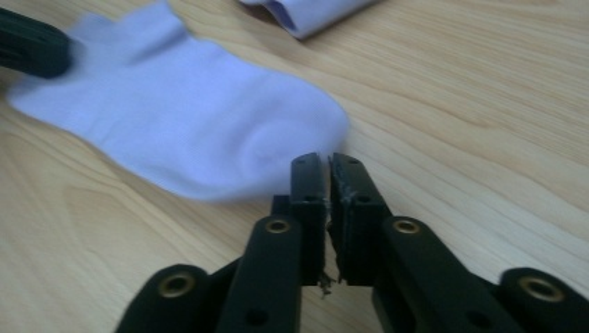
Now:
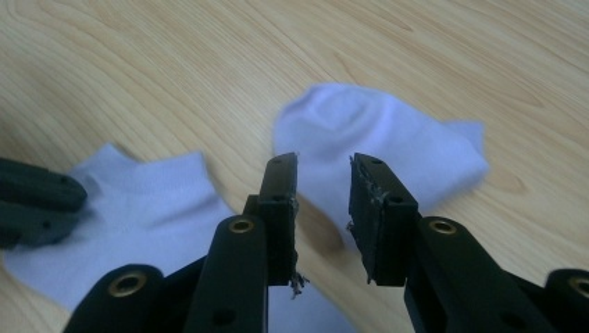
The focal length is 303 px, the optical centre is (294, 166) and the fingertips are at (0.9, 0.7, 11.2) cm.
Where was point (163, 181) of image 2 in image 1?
[137, 26]
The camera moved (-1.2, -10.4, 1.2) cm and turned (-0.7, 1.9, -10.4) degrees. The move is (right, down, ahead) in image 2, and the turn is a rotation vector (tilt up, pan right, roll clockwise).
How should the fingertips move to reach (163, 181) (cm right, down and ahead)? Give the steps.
Same point in image 1: (137, 26)
Lens distortion: small
With the camera's turn undone = (137, 26) rotated by (0.7, -1.9, 10.4) degrees = (152, -9)
Shift in y = -9 − 181 = -190 px
Pixels from centre = -9 − 166 = -175 px
Depth = (focal length × move down − pixels from centre × move ahead) ÷ shift = (303 × (-10.4) − (-175) × 1.2) ÷ (-190) = (-3151.2 − (-210)) ÷ (-190) = -2941.2 ÷ (-190) = 15.5 cm
Right of the camera = (x − centre x) × depth ÷ focal length = (163 − 294) × 15.5 ÷ 303 = -6.7 cm
Down from the camera = (y − centre y) × depth ÷ focal length = (181 − 166) × 15.5 ÷ 303 = 0.8 cm
Offset = (right, down, depth) − fingertips = (-6.7, 0.8, 15.5) − (0.9, 0.7, 11.2) = (-7.6, 0.1, 4.3) cm
Between the fingers? no
